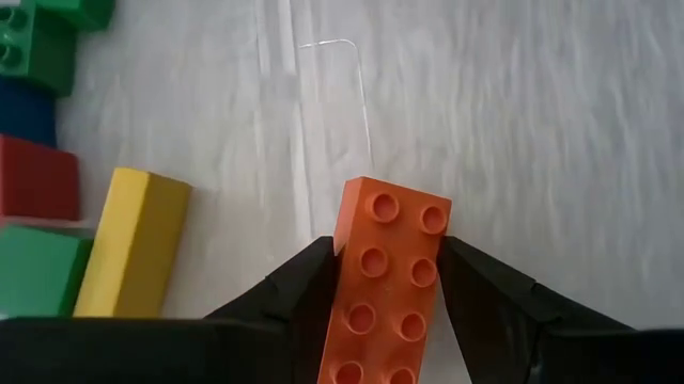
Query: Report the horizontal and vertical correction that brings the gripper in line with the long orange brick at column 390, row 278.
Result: Right: 0.3 centimeters, down: 0.2 centimeters.
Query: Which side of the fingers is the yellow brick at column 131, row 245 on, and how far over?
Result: Left: 8.0 centimeters.
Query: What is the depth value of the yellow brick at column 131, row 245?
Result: 11.3 centimeters.
